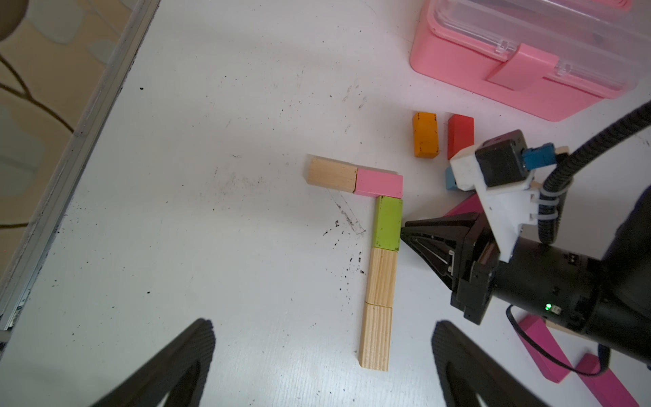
Can you tell how far pixel (x=122, y=337) is from the camera in centimetres? A rough figure will do. about 24 centimeters
Checking: how far is pixel (x=343, y=373) from my camera right now in centimetres? A rough figure will do. about 25 centimeters
How far is pixel (x=96, y=314) from where the picture was taken in centimetres? A rough figure will do. about 24 centimeters
Along the viewing direction, how far away is pixel (x=388, y=91) in centimetres? A rough figure will do. about 33 centimeters
What's the camera depth reading for pixel (x=180, y=221) in centimetres? A rough figure will do. about 26 centimeters
Need to know the nearer one: pixel (x=219, y=247) or pixel (x=426, y=175). pixel (x=219, y=247)
